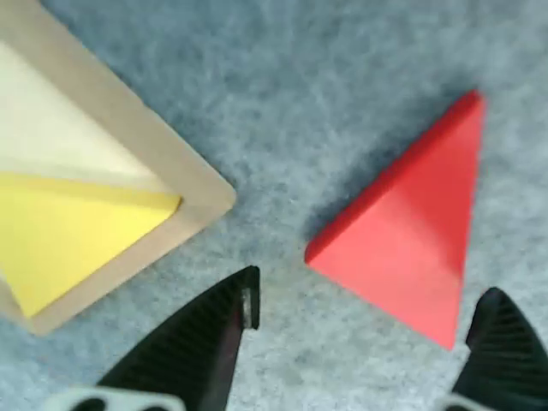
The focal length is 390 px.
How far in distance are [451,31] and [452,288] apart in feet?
0.255

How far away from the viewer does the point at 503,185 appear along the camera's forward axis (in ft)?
0.365

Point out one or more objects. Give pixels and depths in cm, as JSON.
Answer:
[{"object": "red triangle", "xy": [411, 250], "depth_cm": 11.8}]

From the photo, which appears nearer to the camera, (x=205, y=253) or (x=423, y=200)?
(x=423, y=200)

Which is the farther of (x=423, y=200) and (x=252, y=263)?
(x=252, y=263)

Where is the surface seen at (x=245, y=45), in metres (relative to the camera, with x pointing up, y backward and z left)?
(0.041, -0.099, 0.010)

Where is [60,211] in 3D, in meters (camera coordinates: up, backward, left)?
(-0.002, -0.127, 0.073)

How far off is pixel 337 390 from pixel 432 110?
0.455 feet

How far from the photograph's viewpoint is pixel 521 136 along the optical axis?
10.3 cm

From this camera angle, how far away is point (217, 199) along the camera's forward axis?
0.117m

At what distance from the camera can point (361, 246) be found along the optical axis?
0.392 feet

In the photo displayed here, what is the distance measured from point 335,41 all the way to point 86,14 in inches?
2.54

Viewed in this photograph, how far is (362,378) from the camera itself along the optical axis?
17.5 centimetres

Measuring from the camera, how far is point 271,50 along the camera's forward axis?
3.90 inches

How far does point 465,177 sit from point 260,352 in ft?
0.383

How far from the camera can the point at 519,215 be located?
11.6 centimetres

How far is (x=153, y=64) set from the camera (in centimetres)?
10.5

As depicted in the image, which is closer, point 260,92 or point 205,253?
point 260,92
